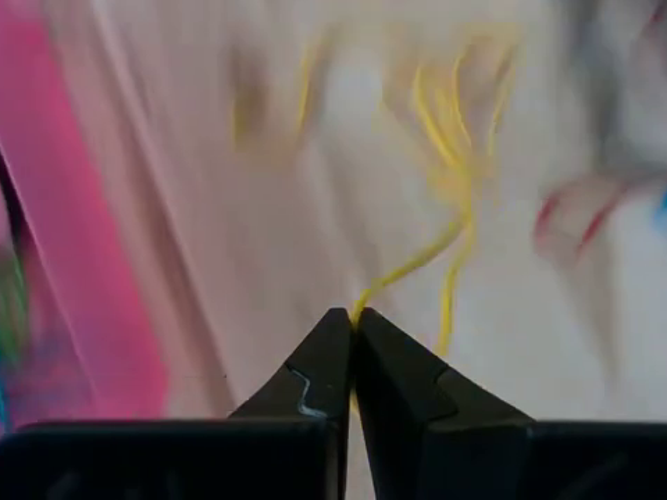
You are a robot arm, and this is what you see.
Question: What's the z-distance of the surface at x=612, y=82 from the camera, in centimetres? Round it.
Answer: 22

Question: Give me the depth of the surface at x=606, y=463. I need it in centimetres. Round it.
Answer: 4

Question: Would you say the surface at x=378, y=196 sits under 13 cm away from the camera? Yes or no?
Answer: No.

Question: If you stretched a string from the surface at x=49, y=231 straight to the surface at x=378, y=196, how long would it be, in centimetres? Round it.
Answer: 19

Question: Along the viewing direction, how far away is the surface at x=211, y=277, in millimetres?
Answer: 250

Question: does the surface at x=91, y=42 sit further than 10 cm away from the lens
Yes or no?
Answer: Yes.

